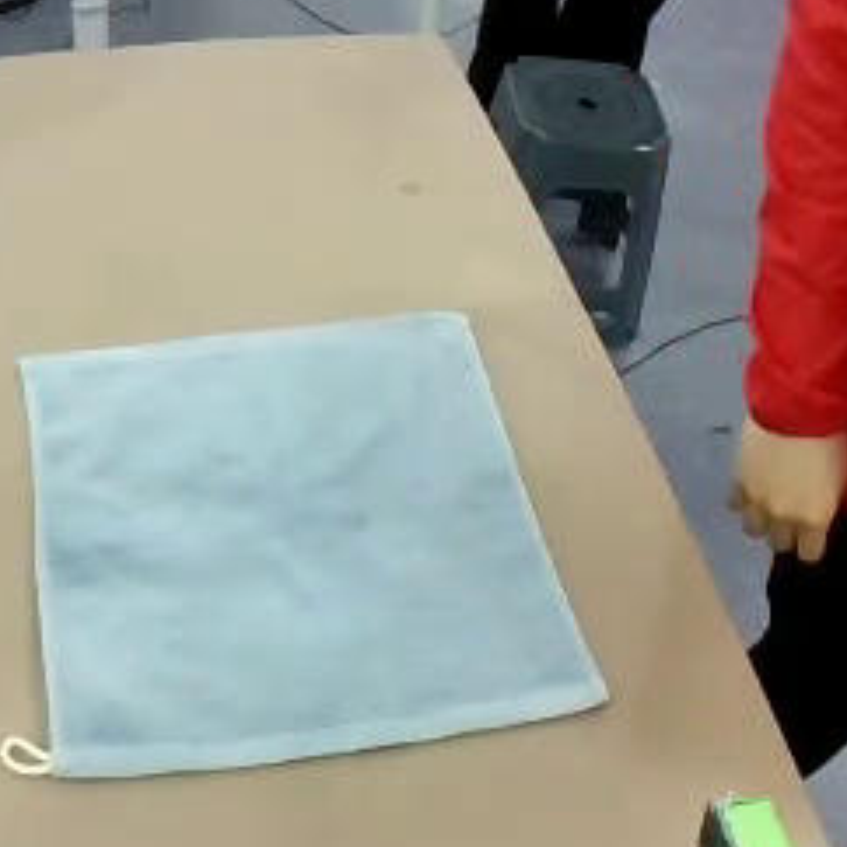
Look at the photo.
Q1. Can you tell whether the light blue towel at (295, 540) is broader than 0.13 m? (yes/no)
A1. yes

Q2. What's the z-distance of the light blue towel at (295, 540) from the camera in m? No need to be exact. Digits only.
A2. 0.83

